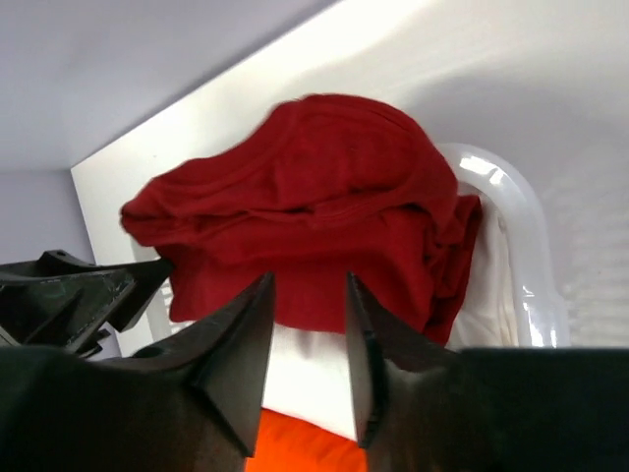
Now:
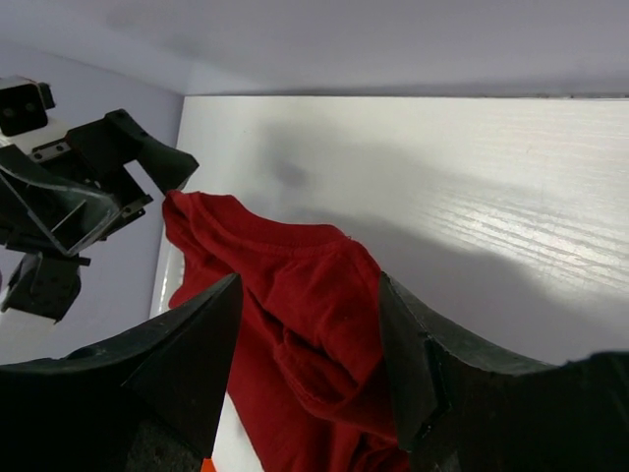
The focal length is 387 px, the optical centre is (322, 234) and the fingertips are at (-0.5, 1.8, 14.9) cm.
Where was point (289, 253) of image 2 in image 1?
[270, 154]
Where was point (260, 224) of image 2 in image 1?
[227, 156]
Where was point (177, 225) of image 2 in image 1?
[149, 228]
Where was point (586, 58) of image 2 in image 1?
out of view
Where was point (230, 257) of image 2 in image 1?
[223, 198]
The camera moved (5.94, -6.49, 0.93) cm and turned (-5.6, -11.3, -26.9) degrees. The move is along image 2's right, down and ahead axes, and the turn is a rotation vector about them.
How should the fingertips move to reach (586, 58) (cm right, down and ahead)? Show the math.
In image 1: out of view, so can't triangulate
Estimated depth ≈ 16.9 cm
Right of the camera ≈ 11.7 cm
Down from the camera ≈ -7.8 cm
From the fingertips = (right, down, depth) − fingertips = (11.7, -7.8, 16.9) − (-0.5, 1.8, 14.9) = (12.2, -9.6, 2.0) cm
Would the fingertips close on that exact spot? no
